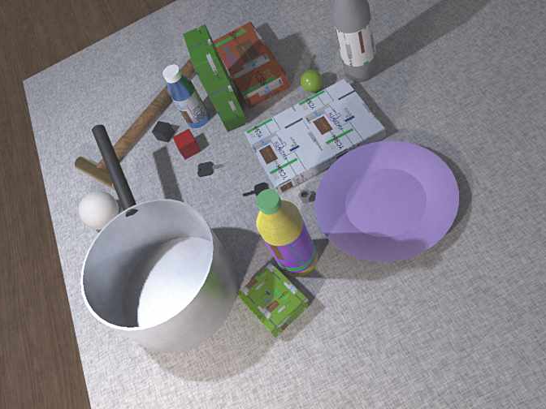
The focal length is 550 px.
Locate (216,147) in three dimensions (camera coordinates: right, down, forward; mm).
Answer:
(-102, -103, 994)

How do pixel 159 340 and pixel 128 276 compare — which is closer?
pixel 159 340

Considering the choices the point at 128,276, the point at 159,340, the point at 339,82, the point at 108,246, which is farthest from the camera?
the point at 339,82

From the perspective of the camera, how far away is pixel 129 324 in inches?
33.40

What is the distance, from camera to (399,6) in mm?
1055

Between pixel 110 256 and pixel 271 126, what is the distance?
34.8cm

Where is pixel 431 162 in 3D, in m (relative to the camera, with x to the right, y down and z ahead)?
(0.242, -0.064, 0.845)

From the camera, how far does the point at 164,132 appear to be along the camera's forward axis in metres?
1.01

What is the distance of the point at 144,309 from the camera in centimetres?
85.5

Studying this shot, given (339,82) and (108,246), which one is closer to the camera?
(108,246)

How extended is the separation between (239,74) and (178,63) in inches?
7.24

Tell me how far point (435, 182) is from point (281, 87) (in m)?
0.34

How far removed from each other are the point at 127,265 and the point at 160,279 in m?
0.06

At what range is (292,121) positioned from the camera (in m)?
0.95

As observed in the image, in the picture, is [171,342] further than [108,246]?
No

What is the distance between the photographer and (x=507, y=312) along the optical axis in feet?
2.35

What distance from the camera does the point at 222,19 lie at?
1175 mm

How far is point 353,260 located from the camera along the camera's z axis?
81.0 cm

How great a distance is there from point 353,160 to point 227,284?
0.931ft

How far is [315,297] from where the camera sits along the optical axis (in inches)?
31.33

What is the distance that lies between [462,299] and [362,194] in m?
0.22

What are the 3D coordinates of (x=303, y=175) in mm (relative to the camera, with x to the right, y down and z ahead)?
(49, -47, 896)

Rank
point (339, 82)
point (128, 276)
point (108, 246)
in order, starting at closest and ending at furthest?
point (108, 246) → point (128, 276) → point (339, 82)
